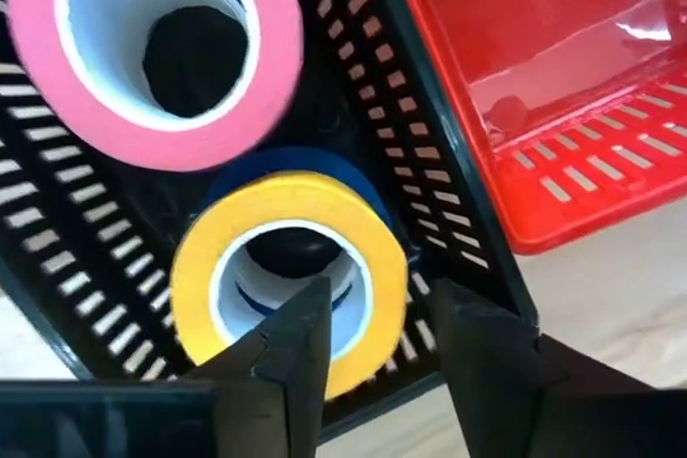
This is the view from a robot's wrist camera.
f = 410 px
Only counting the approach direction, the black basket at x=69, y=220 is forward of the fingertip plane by 1.4 centimeters.
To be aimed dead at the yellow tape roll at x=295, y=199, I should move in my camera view up.
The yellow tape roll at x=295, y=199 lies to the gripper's left.
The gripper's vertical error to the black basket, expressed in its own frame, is 1.9 centimeters up.
